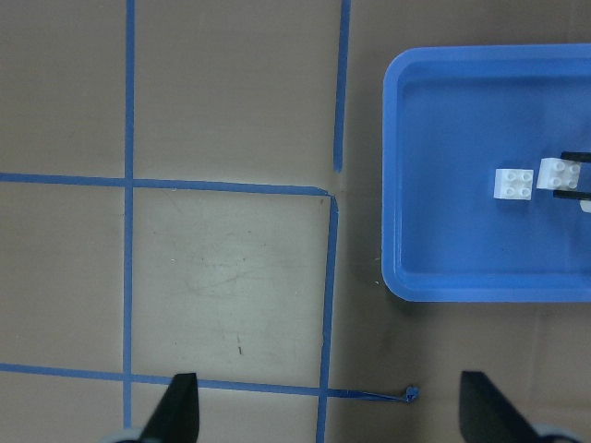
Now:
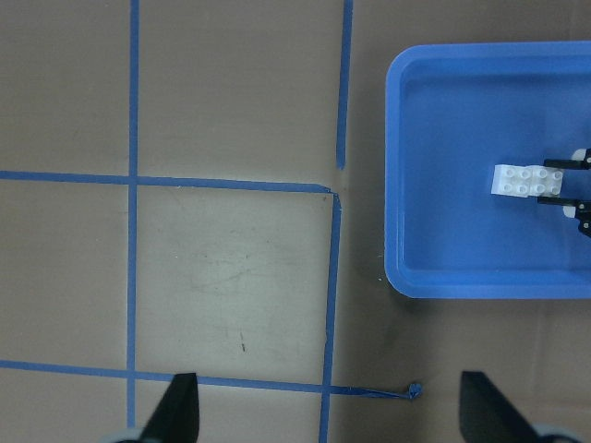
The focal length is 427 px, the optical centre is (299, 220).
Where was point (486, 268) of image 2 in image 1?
[483, 271]
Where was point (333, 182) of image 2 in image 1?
[330, 184]
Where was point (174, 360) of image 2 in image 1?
[171, 363]
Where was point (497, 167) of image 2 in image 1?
[498, 171]
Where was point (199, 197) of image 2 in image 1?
[195, 200]
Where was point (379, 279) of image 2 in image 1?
[377, 282]
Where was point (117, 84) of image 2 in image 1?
[113, 85]
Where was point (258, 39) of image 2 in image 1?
[254, 40]
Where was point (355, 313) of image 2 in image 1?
[352, 316]
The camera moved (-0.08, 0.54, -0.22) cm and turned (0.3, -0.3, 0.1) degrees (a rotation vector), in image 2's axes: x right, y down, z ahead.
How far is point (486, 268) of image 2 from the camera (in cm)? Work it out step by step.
Match in image 1: (483, 271)
Lens distortion: small
Corrected for the turn = (483, 271) rotated by (-0.3, 0.3, -0.1) degrees = (486, 273)
Disparity in y = 273 - 268 = 5 px, too small to triangulate
Estimated depth ≈ 48.5 cm
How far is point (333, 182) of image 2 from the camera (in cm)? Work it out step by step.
Match in image 1: (330, 184)
Lens distortion: small
Corrected for the turn = (330, 184) rotated by (-0.3, 0.3, -0.1) degrees = (332, 186)
Disparity in y = 186 - 182 = 4 px, too small to triangulate
Estimated depth ≈ 48.9 cm
